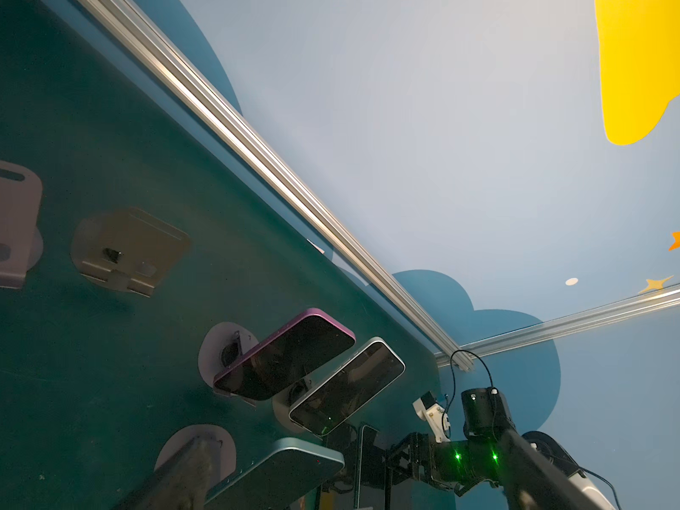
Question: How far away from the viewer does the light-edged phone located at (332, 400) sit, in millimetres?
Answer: Close to 341 mm.

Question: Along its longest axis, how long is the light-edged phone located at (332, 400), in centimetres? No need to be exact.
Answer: I'd put the light-edged phone located at (332, 400) at 14 cm.

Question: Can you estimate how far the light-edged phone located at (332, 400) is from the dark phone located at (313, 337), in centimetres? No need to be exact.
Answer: That's roughly 11 cm.

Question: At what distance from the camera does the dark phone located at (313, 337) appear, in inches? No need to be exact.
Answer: Estimated at 11 in.

